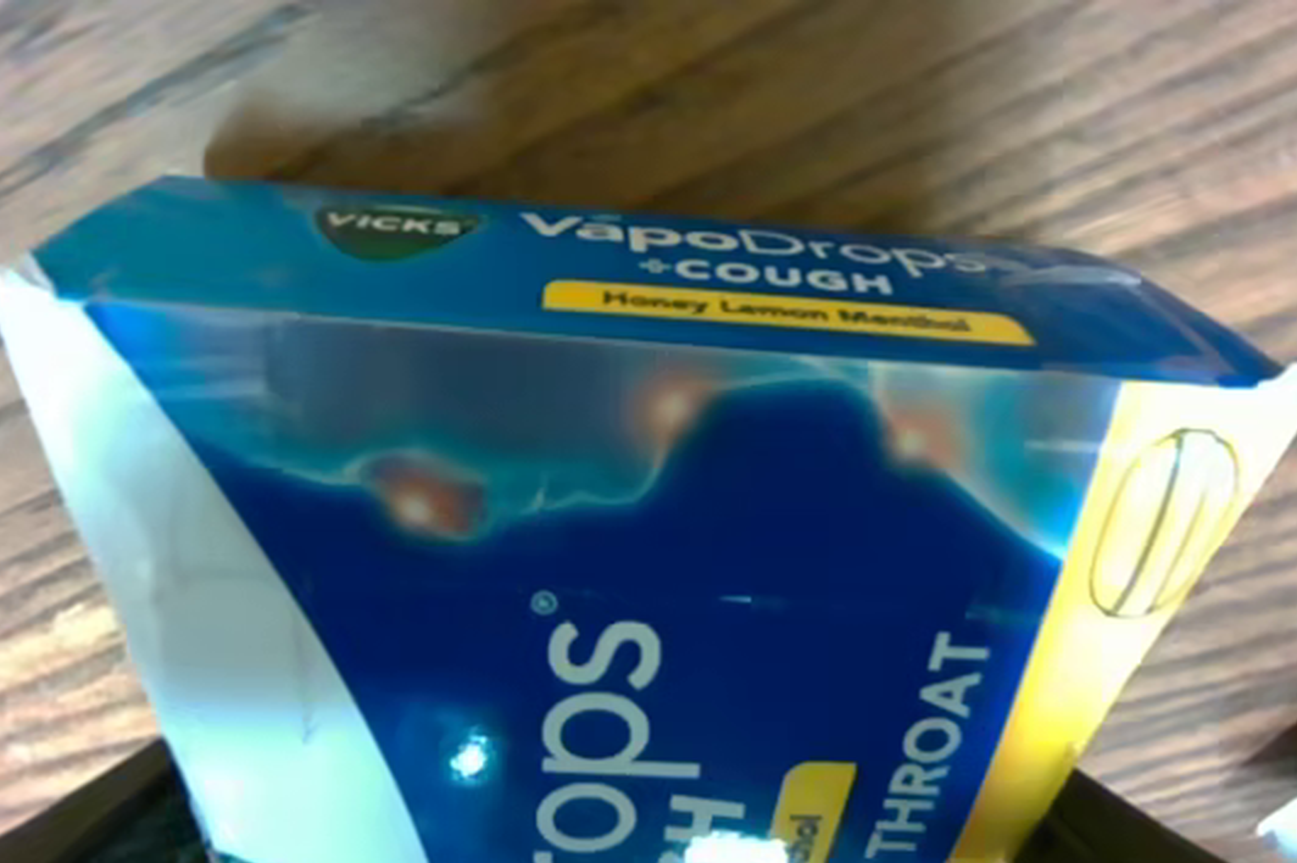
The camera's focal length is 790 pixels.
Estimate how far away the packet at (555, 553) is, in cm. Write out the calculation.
Physical size ≈ 7.6 cm
Opposite edges: (73, 516), (1179, 603)
Size in pixels = √((1179 - 73)² + (603 - 516)²) = 1109 px
Depth = focal length · physical size / size in pixels = 790 · 7.6 / 1109 = 5.4 cm
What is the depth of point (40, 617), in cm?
9.8
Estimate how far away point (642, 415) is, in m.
0.048
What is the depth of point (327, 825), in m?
0.063
